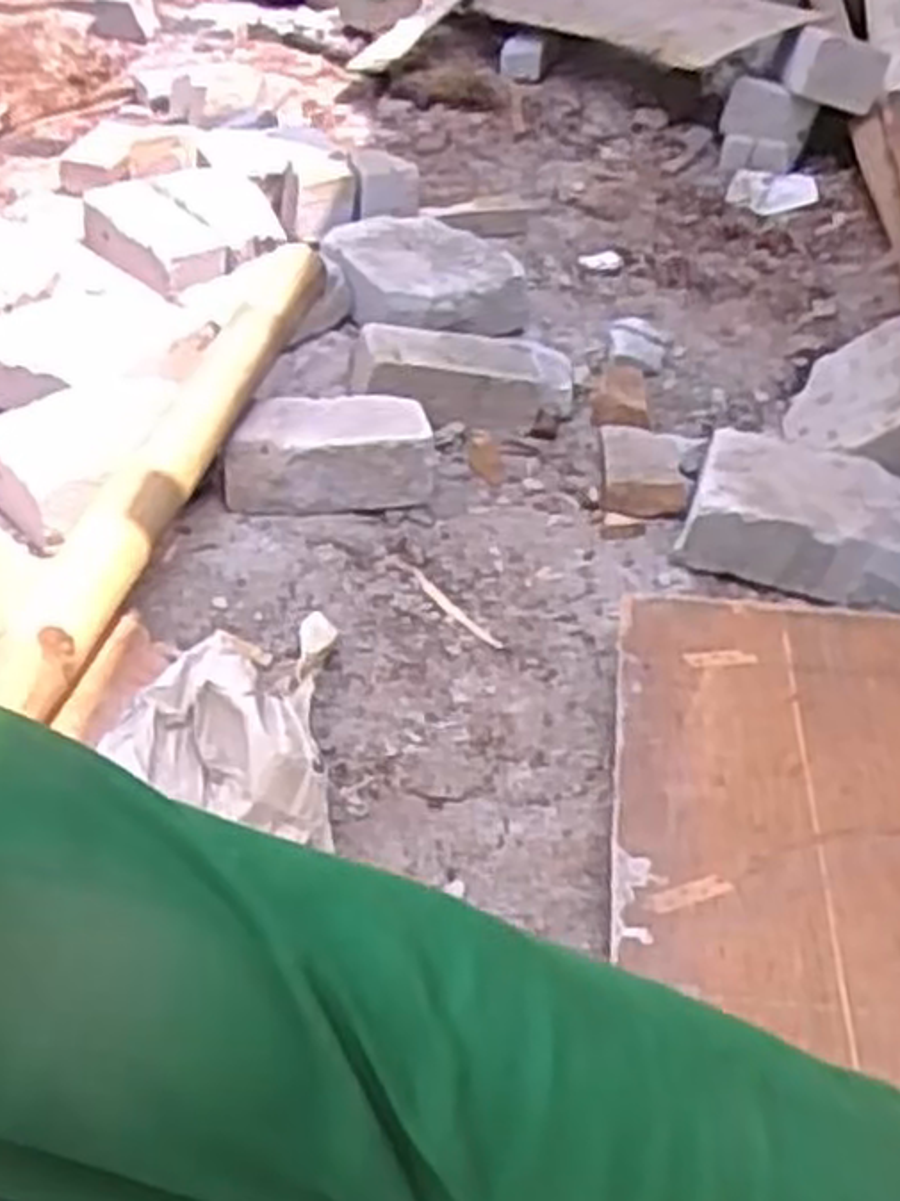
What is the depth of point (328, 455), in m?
1.261
